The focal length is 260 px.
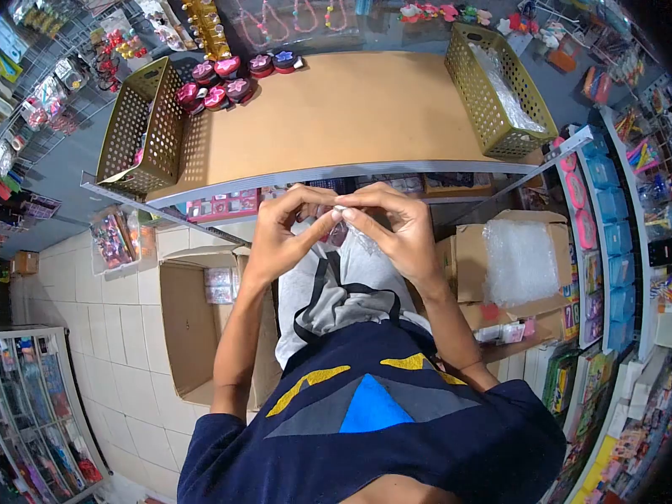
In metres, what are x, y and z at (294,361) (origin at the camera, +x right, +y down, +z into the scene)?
(-0.077, 0.207, 0.452)

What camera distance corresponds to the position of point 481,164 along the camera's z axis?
17.03 inches

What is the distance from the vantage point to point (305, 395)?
28.5 cm

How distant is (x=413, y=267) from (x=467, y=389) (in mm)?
168

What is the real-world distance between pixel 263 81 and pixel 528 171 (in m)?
0.61

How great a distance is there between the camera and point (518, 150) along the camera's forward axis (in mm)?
374

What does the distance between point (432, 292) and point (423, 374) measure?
0.366 ft

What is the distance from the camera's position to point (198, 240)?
3.964 ft

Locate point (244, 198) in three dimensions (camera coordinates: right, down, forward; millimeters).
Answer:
(-230, -137, 615)

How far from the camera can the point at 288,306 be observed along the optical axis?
0.58 metres

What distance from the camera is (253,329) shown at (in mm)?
323

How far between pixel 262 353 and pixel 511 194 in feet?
4.29

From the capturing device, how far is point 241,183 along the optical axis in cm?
44.1

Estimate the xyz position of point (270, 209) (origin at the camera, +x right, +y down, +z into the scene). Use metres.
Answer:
(-0.065, -0.043, 0.249)

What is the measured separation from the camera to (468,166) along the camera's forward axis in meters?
0.43

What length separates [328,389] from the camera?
0.29m

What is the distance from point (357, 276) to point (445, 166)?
1.075 feet

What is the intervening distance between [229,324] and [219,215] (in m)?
0.38
